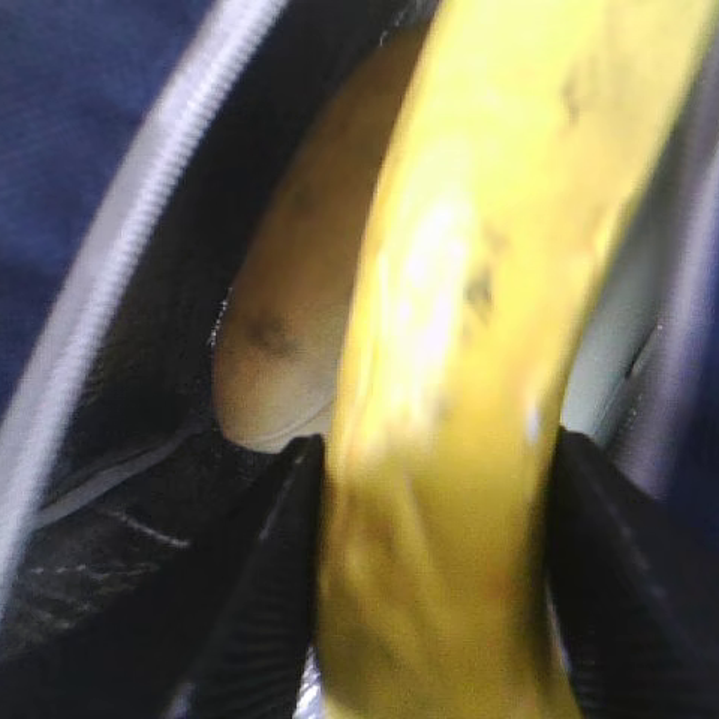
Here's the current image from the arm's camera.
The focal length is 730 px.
What's the sideways correction so the jaws line up with the yellow banana at (469,361)?
0.4 cm to the right
Looking through the wrist camera, do I go up or down to face the yellow banana at (469,361) head-on?
Up
